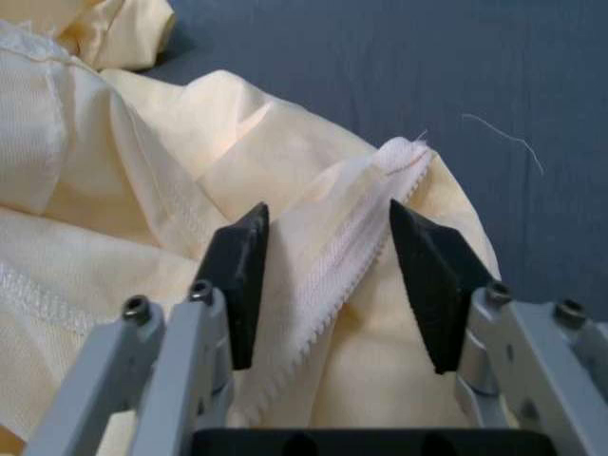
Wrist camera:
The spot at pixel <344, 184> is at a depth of 5.8 inches.
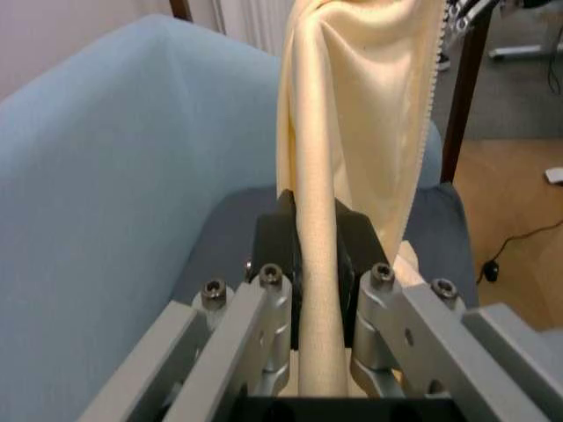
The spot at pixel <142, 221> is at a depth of 23.1 inches.
